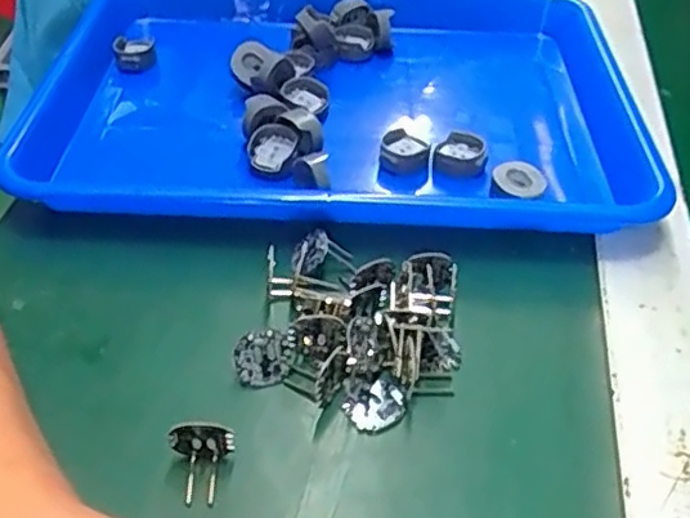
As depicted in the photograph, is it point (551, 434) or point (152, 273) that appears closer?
point (551, 434)

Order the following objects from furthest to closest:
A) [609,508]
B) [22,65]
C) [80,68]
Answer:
[22,65] > [80,68] > [609,508]

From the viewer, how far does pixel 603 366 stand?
1.096ft

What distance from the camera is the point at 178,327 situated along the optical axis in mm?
335

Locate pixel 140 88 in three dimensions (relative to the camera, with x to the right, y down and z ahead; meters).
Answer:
(-0.134, -0.112, 0.512)

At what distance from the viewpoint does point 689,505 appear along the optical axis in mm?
284

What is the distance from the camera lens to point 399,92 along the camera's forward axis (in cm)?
49.7

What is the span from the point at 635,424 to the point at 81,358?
0.744ft

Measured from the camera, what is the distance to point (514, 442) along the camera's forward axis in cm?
30.3

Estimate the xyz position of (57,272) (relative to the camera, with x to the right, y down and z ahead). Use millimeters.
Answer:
(-135, 6, 364)

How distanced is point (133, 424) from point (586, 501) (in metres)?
0.173

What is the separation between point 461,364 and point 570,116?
0.226 m

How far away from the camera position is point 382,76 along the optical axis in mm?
510

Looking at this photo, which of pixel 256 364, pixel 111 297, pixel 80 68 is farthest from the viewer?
pixel 80 68

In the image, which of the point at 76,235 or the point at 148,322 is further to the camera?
the point at 76,235

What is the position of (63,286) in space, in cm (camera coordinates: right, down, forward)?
(-12.9, 1.3, 35.7)

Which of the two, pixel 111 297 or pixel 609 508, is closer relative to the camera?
pixel 609 508

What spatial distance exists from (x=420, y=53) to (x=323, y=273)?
0.871 ft

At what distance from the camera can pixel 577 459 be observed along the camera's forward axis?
0.297m

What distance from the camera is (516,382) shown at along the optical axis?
32.8 cm

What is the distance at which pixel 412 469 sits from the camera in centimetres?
29.5

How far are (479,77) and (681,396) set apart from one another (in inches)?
12.10

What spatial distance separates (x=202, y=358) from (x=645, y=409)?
181 mm
